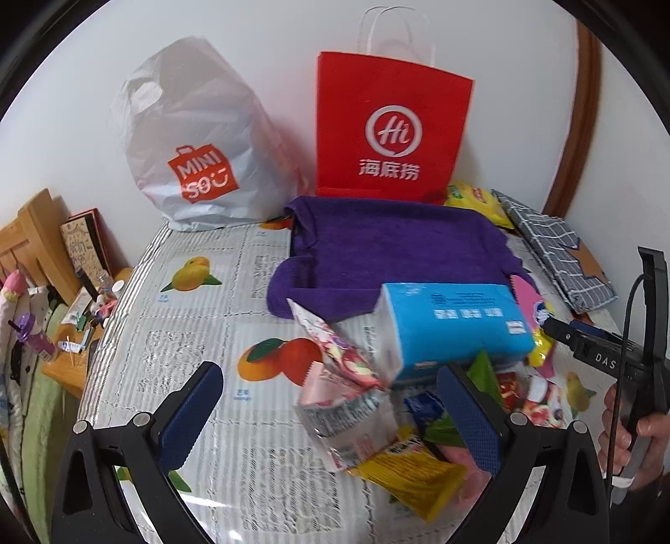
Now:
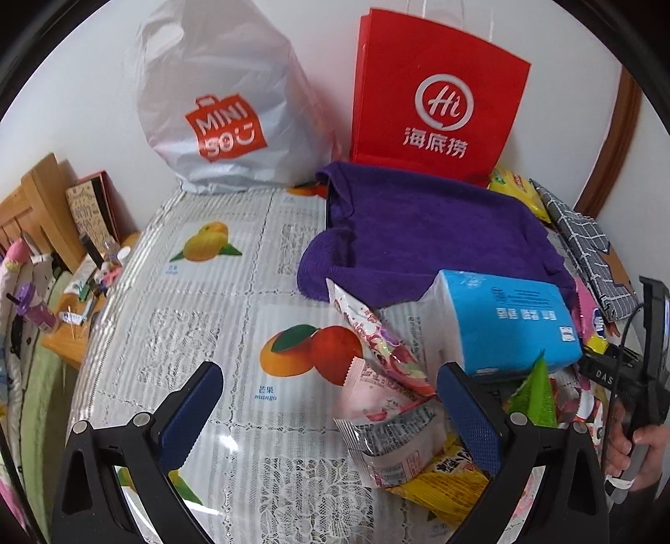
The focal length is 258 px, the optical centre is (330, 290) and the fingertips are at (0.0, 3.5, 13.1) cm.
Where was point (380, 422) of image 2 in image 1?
[328, 407]
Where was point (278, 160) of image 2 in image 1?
[249, 199]
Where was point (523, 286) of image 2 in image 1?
[467, 289]
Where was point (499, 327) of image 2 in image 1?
[437, 326]
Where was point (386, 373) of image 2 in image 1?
[340, 373]
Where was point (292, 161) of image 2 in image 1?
[262, 199]
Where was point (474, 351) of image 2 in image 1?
[412, 348]
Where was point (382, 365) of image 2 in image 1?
[336, 366]
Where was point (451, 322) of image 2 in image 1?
[392, 326]
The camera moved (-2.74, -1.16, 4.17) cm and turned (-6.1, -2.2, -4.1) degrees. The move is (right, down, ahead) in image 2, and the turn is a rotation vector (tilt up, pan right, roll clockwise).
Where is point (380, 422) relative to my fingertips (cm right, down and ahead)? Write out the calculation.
Same point in image 1: (328, 407)
Lens distortion: too large to triangulate
Depth by eye ≈ 12.9 cm
Right of the camera ≈ 2.8 cm
Down from the camera ≈ 7.4 cm
Offset = (right, down, depth) - fingertips = (2.8, 7.4, 12.9) - (0.0, 3.5, 13.1) = (2.8, 3.9, -0.2) cm
Between the fingers? no
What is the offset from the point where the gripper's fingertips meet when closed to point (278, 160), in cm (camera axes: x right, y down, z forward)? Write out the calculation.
Same point in image 1: (249, 199)
Lens distortion: too large to triangulate
Depth by eye ≈ 29.3 cm
Right of the camera ≈ -6.6 cm
Down from the camera ≈ -16.6 cm
Offset = (right, down, depth) - fingertips = (-6.6, -16.6, 29.3) - (0.0, 3.5, 13.1) = (-6.6, -20.1, 16.2) cm
Between the fingers? no
